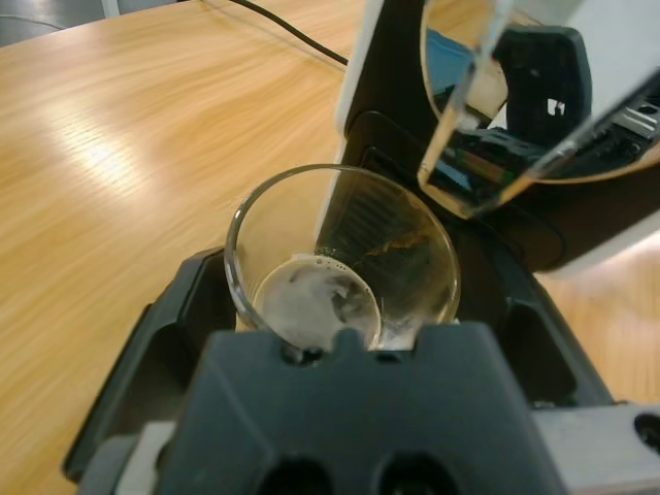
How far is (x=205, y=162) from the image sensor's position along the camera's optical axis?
0.221 m

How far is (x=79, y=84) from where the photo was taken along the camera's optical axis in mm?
222

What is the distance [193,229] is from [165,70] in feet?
0.535

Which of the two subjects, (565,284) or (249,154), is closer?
(249,154)

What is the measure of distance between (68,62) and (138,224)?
166 mm

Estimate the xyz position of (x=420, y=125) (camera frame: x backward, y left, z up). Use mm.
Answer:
(-98, -27, 46)

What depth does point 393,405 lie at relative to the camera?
4.6 centimetres

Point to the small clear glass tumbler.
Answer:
(342, 257)

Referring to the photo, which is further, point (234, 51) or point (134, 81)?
point (234, 51)

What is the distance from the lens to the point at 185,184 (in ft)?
0.678

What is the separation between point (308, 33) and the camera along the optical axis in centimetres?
35.0

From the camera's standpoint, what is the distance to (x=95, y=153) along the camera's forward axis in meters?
0.199

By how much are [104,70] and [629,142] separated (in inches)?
12.81

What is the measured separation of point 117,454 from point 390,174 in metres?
0.109

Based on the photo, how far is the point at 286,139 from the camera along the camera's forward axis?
256 mm

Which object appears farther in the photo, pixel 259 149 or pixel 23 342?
pixel 259 149

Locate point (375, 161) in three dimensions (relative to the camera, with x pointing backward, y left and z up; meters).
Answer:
(-0.116, -0.015, 0.040)

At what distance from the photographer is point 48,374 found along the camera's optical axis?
0.137 metres
